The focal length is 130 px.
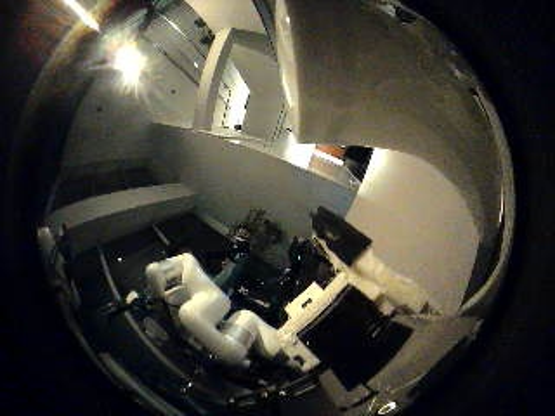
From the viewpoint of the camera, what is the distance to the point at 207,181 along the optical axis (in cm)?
261.3

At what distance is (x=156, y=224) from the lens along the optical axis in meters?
2.17

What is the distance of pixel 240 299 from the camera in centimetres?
75.2

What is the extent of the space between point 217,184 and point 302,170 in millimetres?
1708

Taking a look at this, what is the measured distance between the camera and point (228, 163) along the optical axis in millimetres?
2309

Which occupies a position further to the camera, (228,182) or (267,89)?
(267,89)

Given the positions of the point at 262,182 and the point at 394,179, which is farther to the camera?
the point at 262,182

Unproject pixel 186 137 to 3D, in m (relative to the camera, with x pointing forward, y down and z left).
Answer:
(2.558, -1.635, 2.165)

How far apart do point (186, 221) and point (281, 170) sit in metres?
2.41

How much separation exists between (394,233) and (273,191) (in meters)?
1.91

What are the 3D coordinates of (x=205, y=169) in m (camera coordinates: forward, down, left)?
(2.553, -0.782, 1.513)

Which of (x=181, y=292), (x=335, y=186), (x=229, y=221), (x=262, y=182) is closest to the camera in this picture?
(x=181, y=292)

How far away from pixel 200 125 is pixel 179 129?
0.78m

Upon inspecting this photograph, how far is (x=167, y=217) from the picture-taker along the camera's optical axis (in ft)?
7.87

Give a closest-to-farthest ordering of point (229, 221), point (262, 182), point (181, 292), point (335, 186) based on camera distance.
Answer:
point (181, 292) → point (335, 186) → point (262, 182) → point (229, 221)

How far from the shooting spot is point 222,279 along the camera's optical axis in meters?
0.77

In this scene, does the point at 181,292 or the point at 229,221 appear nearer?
the point at 181,292

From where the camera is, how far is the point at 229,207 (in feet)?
8.38

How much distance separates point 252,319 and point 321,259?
0.86 metres

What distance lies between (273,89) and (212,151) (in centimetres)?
263.6

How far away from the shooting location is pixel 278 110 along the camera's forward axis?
325.3 cm

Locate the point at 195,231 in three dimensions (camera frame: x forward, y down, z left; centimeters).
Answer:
(248.6, 54.9, 171.6)

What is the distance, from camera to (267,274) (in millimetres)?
2320
